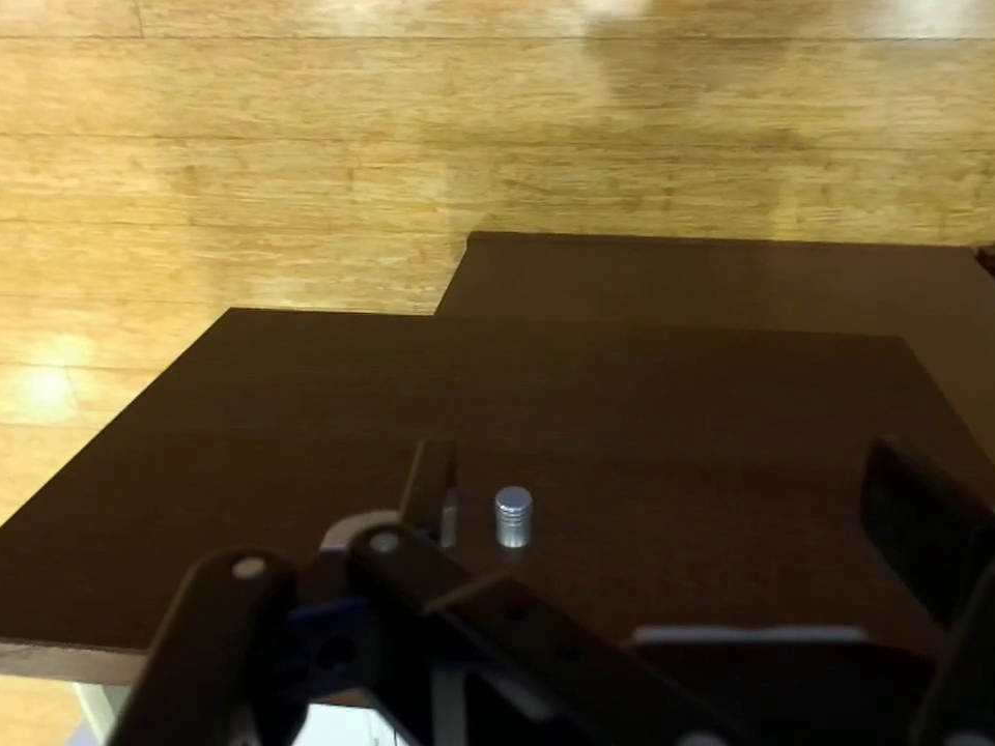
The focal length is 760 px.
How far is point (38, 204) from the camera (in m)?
1.21
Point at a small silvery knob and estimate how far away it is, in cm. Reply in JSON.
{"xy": [513, 515], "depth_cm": 23.9}
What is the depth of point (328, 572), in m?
0.12
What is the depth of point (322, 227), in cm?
117.4
